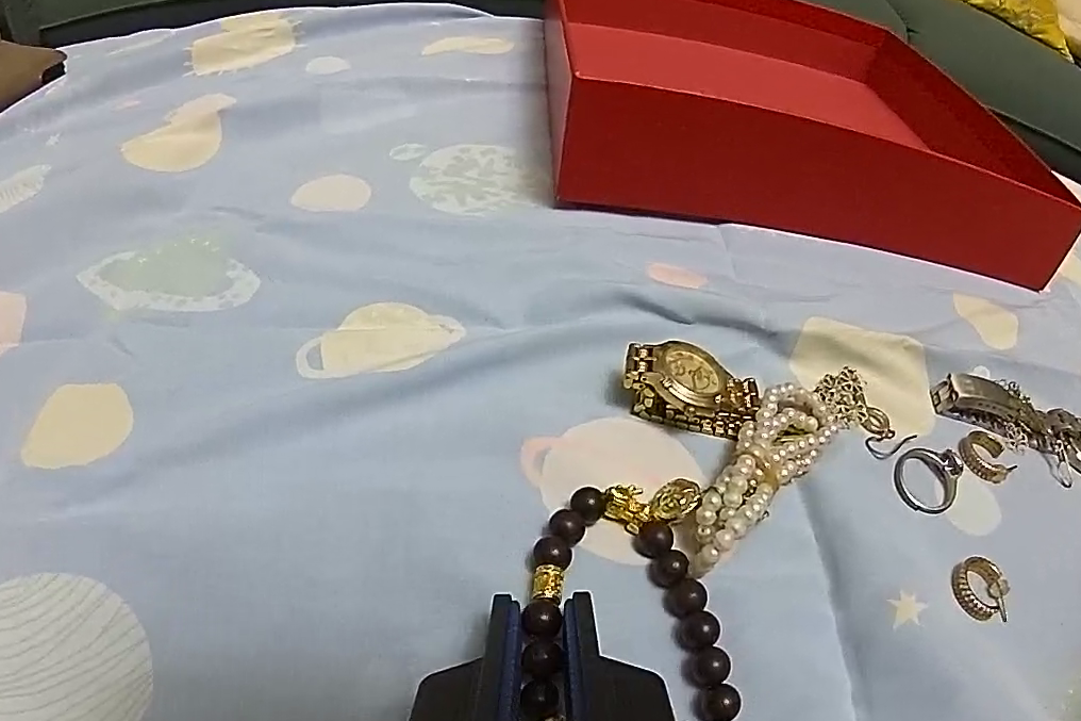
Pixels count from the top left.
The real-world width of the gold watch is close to 2.2 cm.
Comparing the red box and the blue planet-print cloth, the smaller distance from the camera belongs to the blue planet-print cloth.
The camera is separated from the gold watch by 16.1 cm.
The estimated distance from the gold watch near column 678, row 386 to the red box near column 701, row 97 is 10.5 cm.
